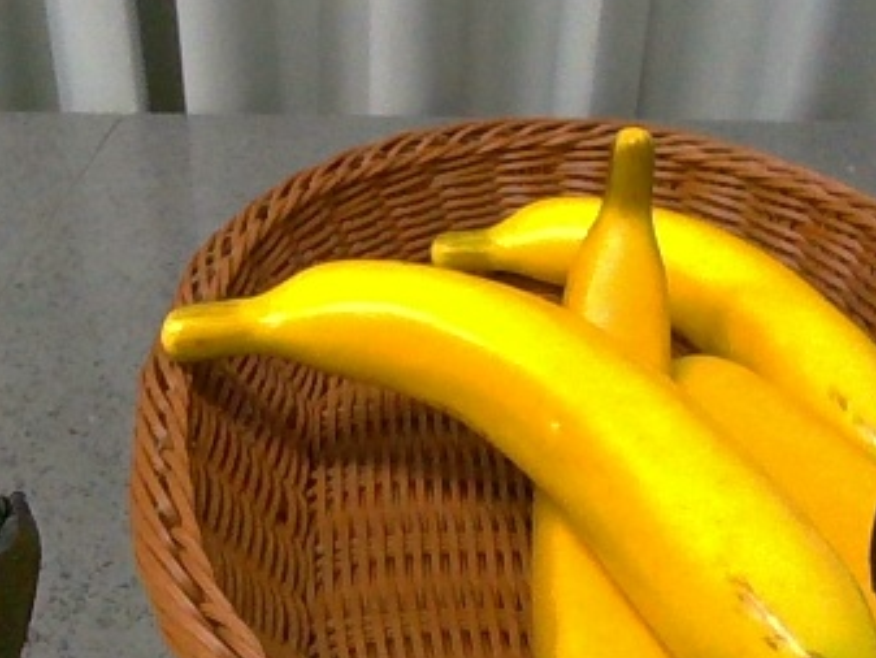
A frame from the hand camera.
Q1. Camera distance of the wicker basket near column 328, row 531, in millimetres?
A1. I'd estimate 308 mm.

Q2. The wicker basket left of the gripper? (yes/no)
A2. yes

Q3. Which way in the onboard image, up or down, gets the tool pointing at the wicker basket?
A3. Direction: down.

